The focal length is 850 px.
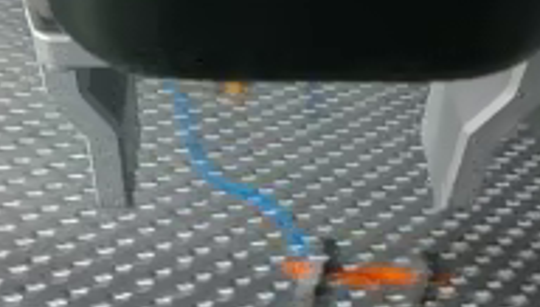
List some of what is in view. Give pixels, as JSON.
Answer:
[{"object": "blue cable", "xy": [229, 187]}]

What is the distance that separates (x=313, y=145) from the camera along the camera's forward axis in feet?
1.815

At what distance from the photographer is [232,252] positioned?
446 mm

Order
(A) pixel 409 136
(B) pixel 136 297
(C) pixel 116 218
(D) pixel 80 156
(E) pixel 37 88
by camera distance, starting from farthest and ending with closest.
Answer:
1. (A) pixel 409 136
2. (E) pixel 37 88
3. (D) pixel 80 156
4. (C) pixel 116 218
5. (B) pixel 136 297

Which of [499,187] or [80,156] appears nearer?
[80,156]

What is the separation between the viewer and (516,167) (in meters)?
0.585

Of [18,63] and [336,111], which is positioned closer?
[18,63]

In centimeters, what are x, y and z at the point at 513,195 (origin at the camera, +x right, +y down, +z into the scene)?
(15.4, 2.7, 55.4)

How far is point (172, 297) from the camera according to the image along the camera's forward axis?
410mm

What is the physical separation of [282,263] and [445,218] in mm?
120

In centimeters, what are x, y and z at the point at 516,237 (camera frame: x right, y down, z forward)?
(14.5, 5.0, 51.4)

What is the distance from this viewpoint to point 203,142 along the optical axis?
527mm

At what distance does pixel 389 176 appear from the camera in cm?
54.2

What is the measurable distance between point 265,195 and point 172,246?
0.077m

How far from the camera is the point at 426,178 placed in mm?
546

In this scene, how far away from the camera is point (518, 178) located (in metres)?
0.571

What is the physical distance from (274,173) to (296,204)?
30 mm

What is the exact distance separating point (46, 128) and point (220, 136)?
108mm
